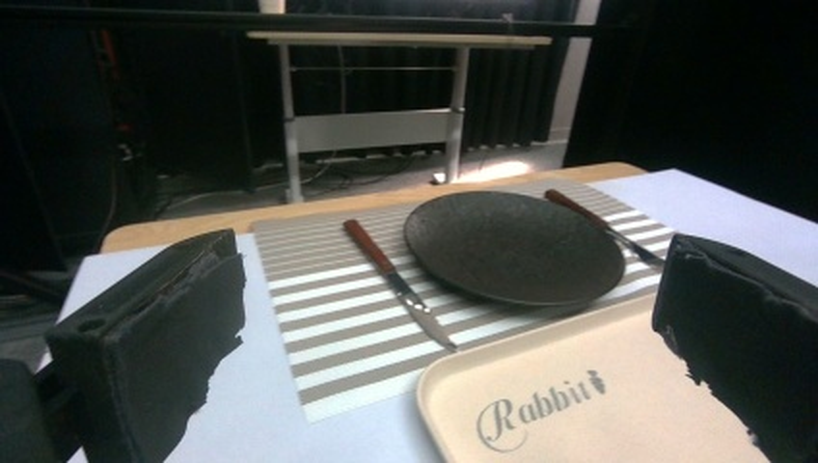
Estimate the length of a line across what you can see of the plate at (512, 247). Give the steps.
True size ≈ 20.3 cm
Edge pixels: (405, 221), (621, 275)
Size in pixels = √((621 − 405)² + (275 − 221)²) = 223 px
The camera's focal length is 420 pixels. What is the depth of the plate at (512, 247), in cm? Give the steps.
Depth = focal length × true size / size in pixels = 420 × 20.3 / 223 = 38.2 cm
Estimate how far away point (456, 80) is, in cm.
182.1
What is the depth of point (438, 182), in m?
2.120
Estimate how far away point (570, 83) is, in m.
2.720
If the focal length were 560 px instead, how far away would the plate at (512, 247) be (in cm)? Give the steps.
Depth = focal length × true size / size in pixels = 560 × 20.3 / 223 = 51.0 cm
